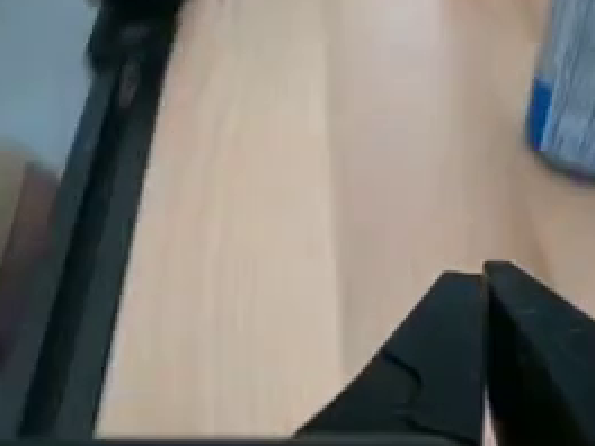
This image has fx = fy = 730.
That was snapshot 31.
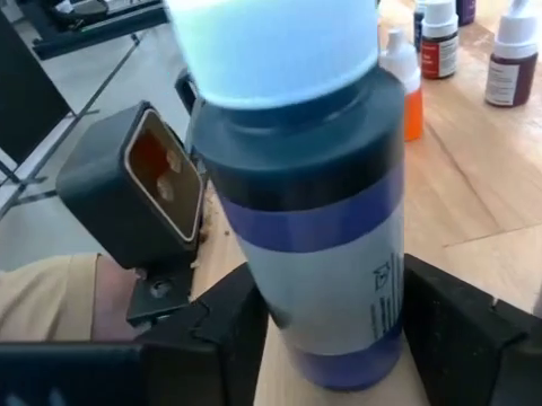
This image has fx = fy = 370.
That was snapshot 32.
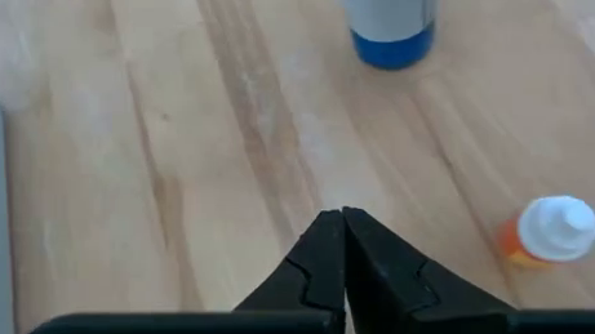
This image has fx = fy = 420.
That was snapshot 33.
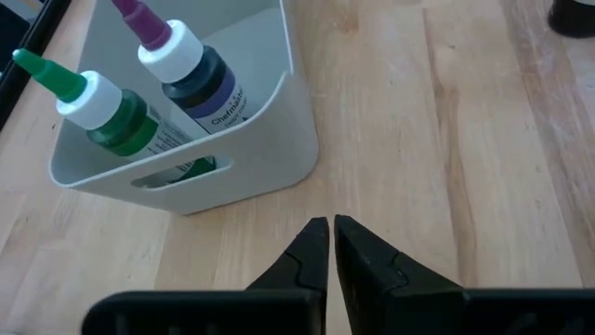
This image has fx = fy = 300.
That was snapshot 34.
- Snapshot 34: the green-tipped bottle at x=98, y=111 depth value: 13 cm
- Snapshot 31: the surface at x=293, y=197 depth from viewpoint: 18 cm
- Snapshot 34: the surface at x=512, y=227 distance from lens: 15 cm
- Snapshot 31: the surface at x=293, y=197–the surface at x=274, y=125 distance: 3 cm
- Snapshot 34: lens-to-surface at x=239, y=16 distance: 28 cm
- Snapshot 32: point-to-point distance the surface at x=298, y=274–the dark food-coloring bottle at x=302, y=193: 2 cm
